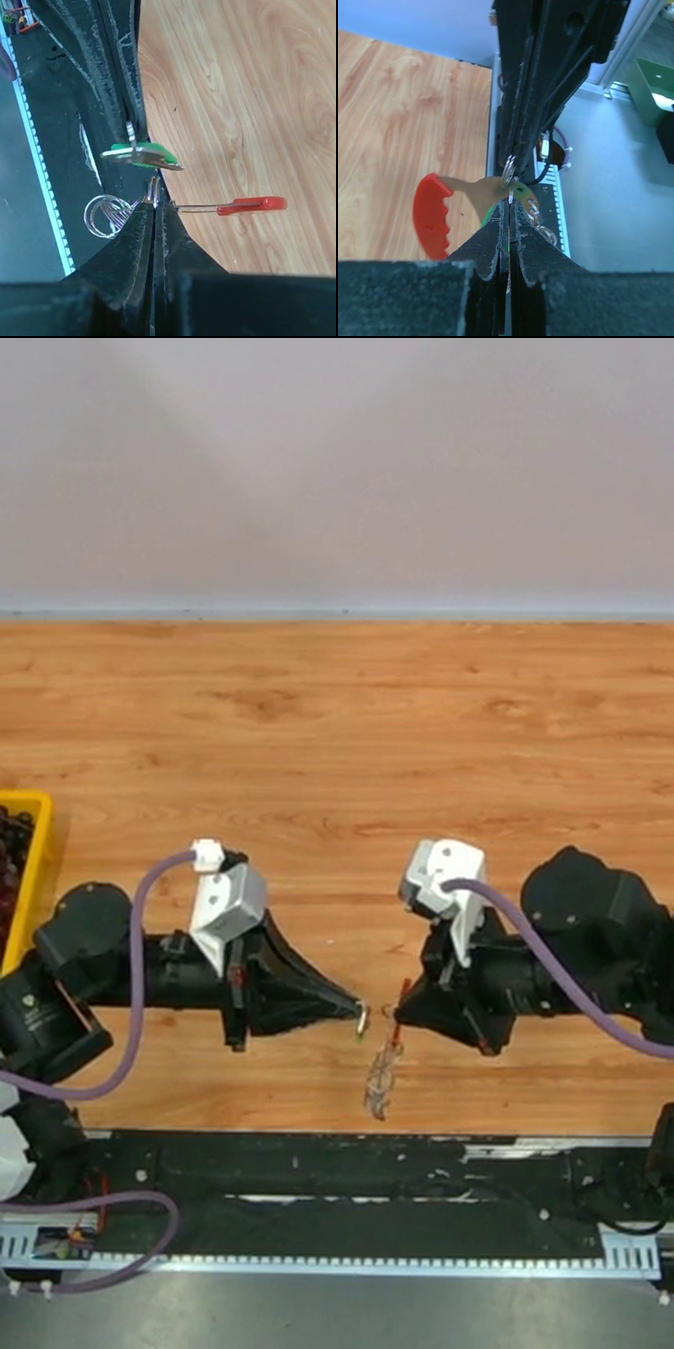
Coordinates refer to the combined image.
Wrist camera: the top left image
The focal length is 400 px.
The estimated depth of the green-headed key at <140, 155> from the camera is 6.1 inches.
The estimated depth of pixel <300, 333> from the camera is 1.3 inches.
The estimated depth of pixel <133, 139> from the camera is 5.7 inches.
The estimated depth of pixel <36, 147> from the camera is 17.4 inches.
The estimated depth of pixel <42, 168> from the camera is 17.1 inches.
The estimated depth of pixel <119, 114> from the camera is 5.5 inches.
